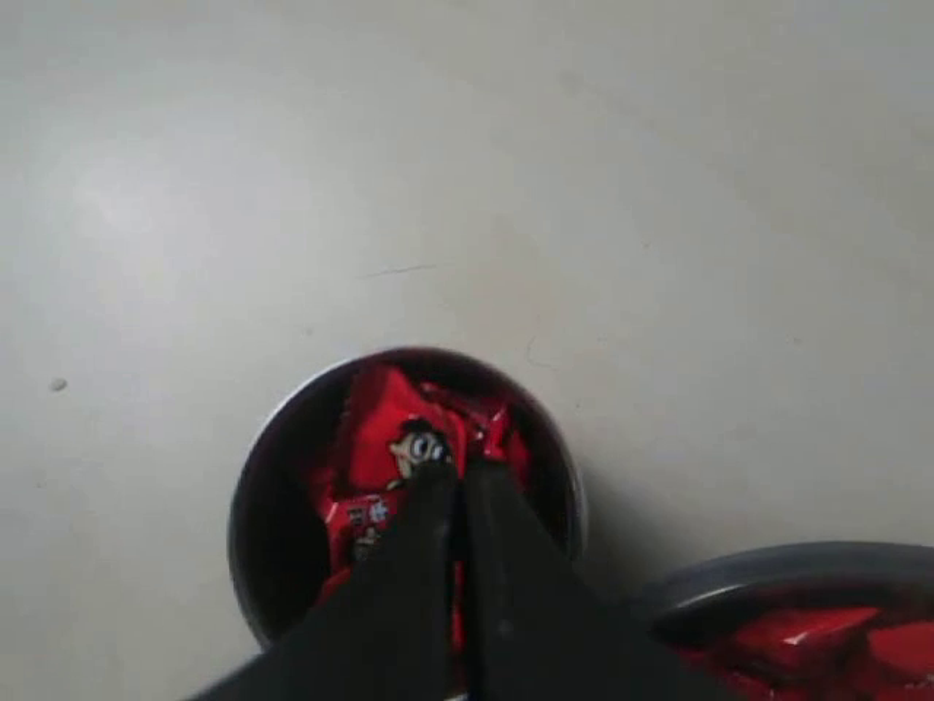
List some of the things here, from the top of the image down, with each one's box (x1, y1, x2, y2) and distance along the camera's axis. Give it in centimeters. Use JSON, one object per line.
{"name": "dark round bowl", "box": [228, 348, 587, 647], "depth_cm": 14.1}
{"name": "red candy packet", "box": [333, 365, 467, 494], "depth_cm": 14.3}
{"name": "red candy packet", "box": [317, 491, 404, 572], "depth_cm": 14.0}
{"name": "dark round bowl", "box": [626, 542, 934, 648], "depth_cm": 16.4}
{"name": "red candy packet", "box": [730, 608, 879, 679], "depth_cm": 17.0}

